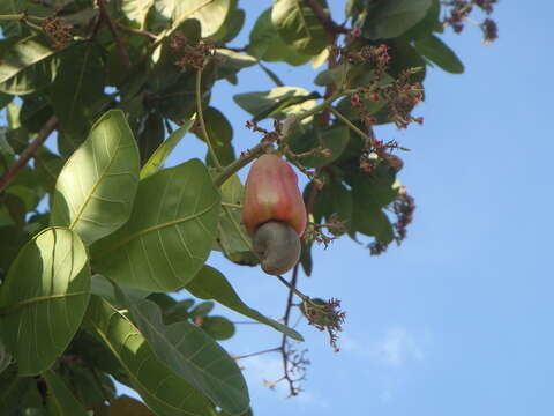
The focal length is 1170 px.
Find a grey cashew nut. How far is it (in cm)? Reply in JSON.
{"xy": [277, 246], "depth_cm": 87.3}
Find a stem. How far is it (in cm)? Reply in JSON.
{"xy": [263, 146], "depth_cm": 92.7}
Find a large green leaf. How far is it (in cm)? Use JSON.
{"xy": [98, 180], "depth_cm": 87.9}
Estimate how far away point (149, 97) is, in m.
1.333
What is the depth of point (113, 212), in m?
0.872
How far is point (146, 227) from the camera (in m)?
0.879
